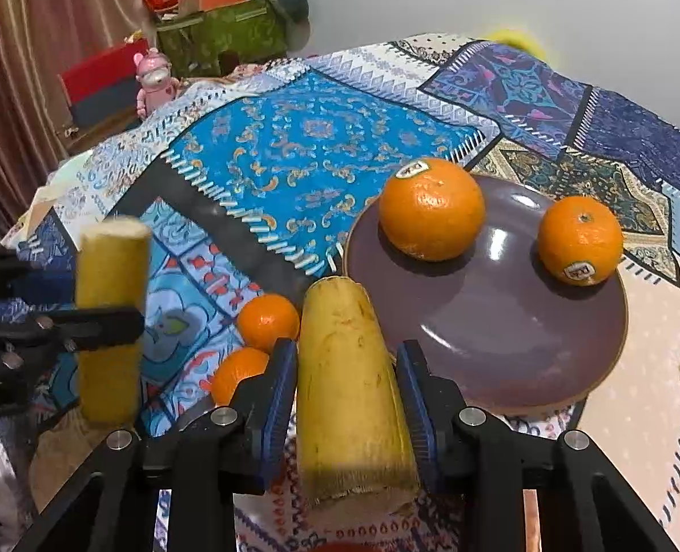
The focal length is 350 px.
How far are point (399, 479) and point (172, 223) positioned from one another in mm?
254

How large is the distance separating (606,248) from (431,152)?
6.99 inches

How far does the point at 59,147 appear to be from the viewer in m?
0.72

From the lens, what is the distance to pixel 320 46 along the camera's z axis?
4.440 ft

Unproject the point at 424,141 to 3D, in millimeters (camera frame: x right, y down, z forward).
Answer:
(84, -134, 329)

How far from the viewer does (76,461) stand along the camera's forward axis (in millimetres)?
139

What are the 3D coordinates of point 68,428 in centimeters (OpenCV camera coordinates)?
(-16.5, 9.5, 15.3)

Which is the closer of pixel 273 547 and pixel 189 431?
pixel 189 431

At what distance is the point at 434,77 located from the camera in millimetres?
408

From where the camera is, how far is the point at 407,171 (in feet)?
0.67

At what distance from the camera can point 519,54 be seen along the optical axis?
1.463 ft

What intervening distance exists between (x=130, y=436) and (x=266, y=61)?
167.1 centimetres

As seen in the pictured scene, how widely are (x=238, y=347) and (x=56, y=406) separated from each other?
136 mm

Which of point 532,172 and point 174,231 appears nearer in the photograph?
point 174,231

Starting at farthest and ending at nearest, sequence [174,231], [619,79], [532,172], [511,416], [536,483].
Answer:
[619,79], [532,172], [174,231], [511,416], [536,483]

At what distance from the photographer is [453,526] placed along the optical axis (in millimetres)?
129

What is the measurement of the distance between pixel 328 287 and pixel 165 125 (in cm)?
29.2

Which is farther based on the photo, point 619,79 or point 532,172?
point 619,79

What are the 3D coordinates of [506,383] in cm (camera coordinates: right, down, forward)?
(8.8, 5.8, 16.7)

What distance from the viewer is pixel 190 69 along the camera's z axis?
1.23m

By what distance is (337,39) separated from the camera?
1.29 m

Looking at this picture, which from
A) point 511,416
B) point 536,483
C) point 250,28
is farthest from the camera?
point 250,28
